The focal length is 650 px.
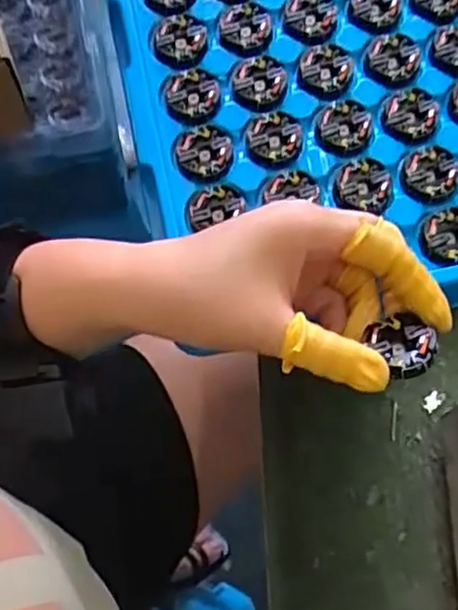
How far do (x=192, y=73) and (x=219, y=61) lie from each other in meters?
0.018

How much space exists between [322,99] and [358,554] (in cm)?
25.4

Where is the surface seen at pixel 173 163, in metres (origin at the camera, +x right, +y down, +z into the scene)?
(-0.031, -0.078, 0.376)

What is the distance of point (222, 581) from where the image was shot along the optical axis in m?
0.992

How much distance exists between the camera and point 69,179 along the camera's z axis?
24.61 inches

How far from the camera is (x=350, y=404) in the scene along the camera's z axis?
1.083 ft

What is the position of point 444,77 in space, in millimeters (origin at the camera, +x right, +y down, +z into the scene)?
(127, -131, 399)

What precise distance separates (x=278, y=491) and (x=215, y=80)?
23.7cm

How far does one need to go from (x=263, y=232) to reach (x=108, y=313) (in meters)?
0.077

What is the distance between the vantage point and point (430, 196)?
369mm

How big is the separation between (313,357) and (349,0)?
255 mm

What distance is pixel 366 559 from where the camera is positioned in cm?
30.5

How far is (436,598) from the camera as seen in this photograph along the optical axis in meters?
0.298

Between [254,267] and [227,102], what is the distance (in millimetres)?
147

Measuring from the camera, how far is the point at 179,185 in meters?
0.373

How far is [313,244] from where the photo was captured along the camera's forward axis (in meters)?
0.278

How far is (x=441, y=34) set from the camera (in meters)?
0.410

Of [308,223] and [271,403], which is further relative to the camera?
[271,403]

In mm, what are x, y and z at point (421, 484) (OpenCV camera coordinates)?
(98, 92, 320)

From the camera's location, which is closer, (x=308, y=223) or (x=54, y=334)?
(x=308, y=223)
